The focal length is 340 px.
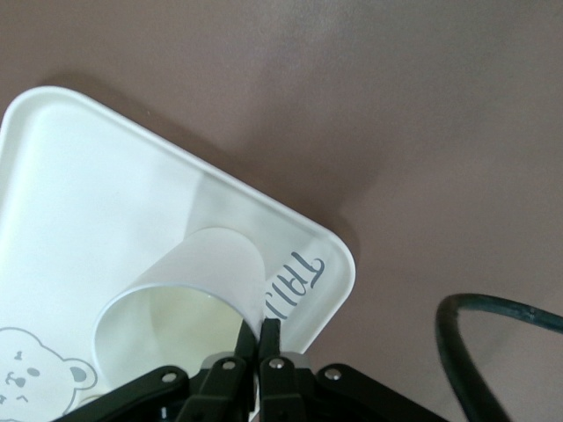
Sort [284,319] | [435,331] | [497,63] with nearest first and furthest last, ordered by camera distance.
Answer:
[435,331] → [497,63] → [284,319]

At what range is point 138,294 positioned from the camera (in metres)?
0.17

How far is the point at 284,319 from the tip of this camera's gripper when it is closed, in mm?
72

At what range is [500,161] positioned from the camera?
197 mm

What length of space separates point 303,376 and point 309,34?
6.40 inches

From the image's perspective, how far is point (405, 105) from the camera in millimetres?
189

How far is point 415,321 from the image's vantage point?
0.24 meters

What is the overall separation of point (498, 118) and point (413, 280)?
0.11 meters

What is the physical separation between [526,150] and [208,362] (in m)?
0.20

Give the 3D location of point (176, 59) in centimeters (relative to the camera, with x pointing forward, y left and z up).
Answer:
(18.5, 5.8, 8.4)

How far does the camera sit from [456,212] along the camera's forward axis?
0.21 metres

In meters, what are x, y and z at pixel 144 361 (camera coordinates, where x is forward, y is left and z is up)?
(0.166, 0.068, -0.073)

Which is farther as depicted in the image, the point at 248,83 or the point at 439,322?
the point at 248,83

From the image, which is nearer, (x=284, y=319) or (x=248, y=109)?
(x=248, y=109)

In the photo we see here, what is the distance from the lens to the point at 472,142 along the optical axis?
194 millimetres

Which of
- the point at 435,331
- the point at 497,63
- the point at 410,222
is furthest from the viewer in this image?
the point at 410,222

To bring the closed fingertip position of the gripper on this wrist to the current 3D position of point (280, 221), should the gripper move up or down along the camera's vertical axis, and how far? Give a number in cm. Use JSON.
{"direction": "up", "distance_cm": 5.4}

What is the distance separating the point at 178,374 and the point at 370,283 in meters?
0.15

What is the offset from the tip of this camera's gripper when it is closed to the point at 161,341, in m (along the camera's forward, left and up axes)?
(0.015, 0.054, -0.009)

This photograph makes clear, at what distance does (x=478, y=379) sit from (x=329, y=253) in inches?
5.10

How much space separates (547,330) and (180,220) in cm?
26.2

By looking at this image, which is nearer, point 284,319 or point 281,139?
point 281,139

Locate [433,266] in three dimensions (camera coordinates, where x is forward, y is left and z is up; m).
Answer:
(0.223, -0.098, -0.036)

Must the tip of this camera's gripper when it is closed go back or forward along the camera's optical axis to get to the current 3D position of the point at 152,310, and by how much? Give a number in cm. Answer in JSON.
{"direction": "forward", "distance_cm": 1.9}

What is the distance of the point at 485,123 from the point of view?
0.19 metres

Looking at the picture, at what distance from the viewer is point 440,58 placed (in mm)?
180

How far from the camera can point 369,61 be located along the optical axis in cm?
18.1
